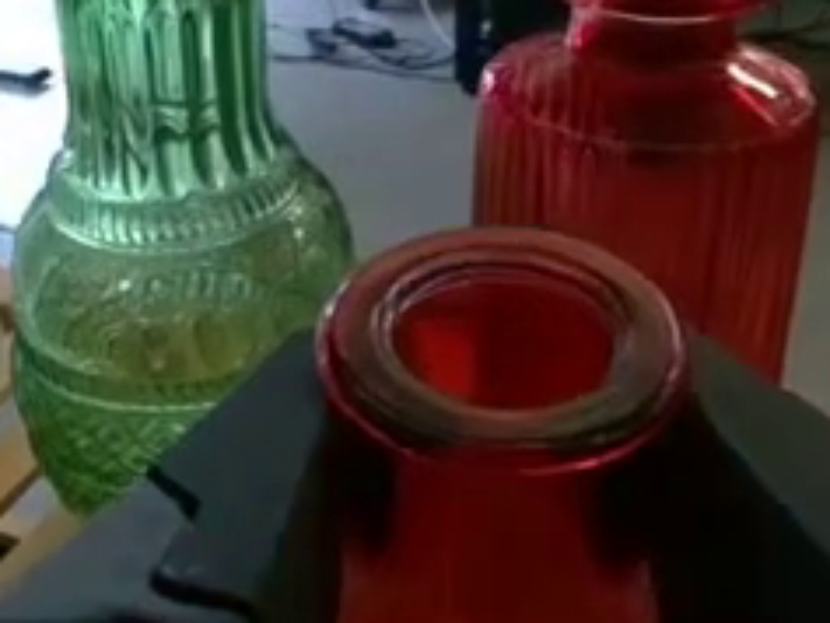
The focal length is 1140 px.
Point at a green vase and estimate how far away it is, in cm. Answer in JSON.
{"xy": [183, 239], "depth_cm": 19.8}
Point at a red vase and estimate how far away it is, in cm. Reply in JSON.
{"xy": [649, 117], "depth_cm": 15.8}
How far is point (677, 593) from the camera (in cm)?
8.9
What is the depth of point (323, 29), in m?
3.551
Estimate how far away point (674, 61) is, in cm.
15.9
